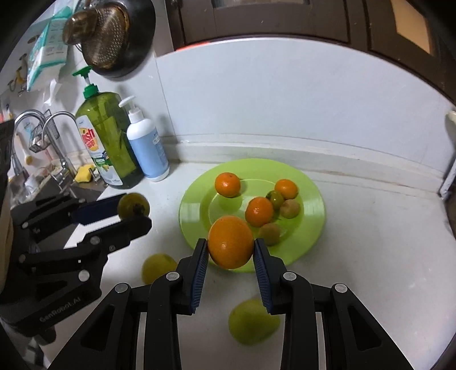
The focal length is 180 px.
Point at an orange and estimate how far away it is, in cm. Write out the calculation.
Location: (230, 238)
Opposite edges: (207, 242), (253, 242)
Apparent size = 253 - 207 = 46 px
Actual size: about 3.0 cm
Distance = focal length * actual size / apparent size = 180 * 3.0 / 46 = 11.7 cm
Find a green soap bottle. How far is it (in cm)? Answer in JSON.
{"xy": [102, 122], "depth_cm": 24.2}
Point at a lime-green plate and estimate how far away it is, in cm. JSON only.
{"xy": [201, 206], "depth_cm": 27.4}
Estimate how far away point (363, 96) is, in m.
0.198
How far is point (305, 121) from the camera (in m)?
0.272
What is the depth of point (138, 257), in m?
0.228
